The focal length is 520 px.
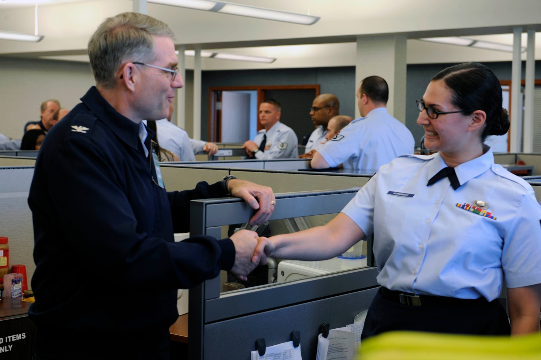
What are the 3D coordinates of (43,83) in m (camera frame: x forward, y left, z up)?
(10.67, 4.67, 1.97)

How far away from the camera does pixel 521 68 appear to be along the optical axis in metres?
6.78

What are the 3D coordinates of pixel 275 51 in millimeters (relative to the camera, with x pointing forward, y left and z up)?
(10273, -94, 2543)

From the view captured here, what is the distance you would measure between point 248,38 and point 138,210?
6797 millimetres

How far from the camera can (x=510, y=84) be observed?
362 inches

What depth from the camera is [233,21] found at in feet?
25.1

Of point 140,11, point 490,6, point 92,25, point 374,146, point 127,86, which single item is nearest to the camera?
point 127,86

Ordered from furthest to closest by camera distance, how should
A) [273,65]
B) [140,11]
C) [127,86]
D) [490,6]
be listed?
[273,65] → [490,6] → [140,11] → [127,86]

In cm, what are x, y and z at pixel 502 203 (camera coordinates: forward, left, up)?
(123, -55, -6)

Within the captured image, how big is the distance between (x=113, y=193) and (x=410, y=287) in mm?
737

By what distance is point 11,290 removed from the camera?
6.66ft

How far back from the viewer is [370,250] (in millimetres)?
1666

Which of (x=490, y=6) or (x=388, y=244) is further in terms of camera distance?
(x=490, y=6)

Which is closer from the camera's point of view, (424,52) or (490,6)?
(490,6)

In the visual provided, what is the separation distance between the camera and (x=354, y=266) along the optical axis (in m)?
1.78

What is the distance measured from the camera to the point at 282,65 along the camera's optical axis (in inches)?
407

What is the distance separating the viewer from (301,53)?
10156 mm

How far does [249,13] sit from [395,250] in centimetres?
513

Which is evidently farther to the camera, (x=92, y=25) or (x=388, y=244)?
(x=92, y=25)

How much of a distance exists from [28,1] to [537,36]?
822 cm

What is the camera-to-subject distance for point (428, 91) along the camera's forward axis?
1391 millimetres

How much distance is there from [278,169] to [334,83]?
7.87 meters

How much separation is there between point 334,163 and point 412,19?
4.06 m
